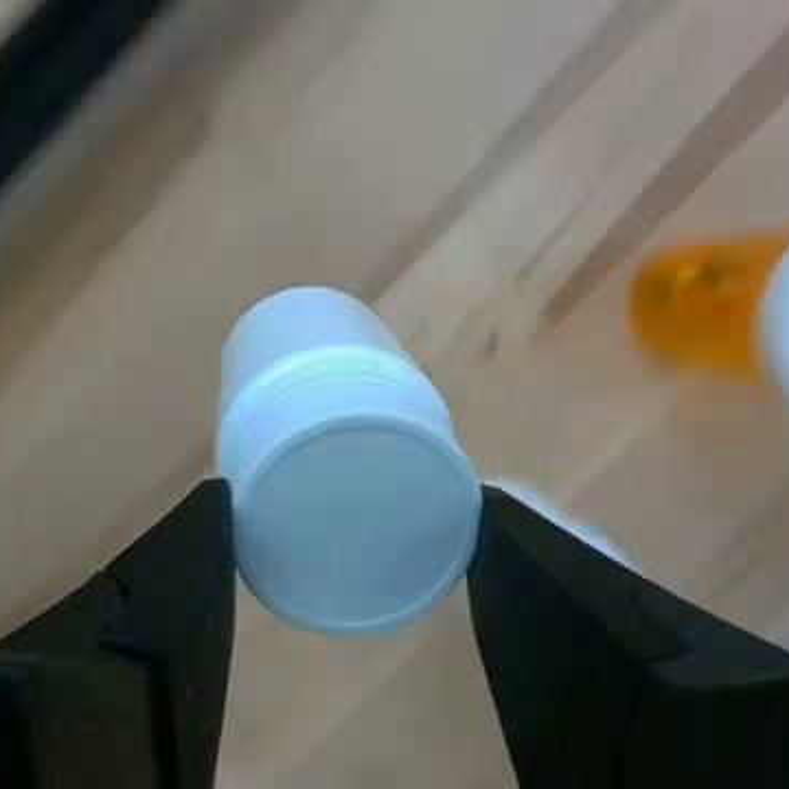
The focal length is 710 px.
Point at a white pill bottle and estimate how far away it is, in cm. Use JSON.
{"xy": [336, 474], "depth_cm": 9.3}
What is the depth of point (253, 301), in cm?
20.3
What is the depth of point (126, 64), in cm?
18.9
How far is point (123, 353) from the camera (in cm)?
20.2
